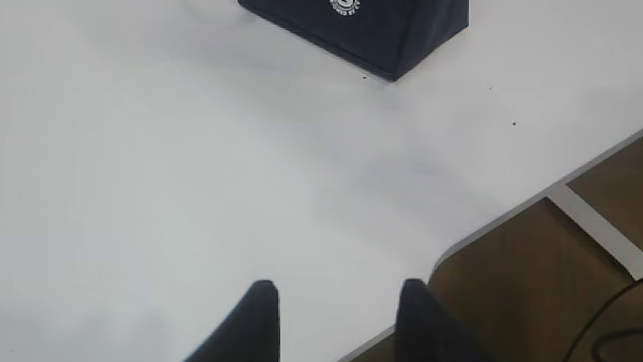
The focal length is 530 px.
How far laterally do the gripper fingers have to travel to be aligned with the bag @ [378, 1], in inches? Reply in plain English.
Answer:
The left-right offset of the bag @ [378, 1] with respect to the end effector is 1.5 in right.
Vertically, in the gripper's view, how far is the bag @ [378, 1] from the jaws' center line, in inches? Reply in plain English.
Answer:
In the wrist view, the vertical jog that puts the tool tip in line with the bag @ [378, 1] is 2.2 in up.
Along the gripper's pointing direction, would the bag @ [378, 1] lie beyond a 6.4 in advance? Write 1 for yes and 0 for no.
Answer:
1
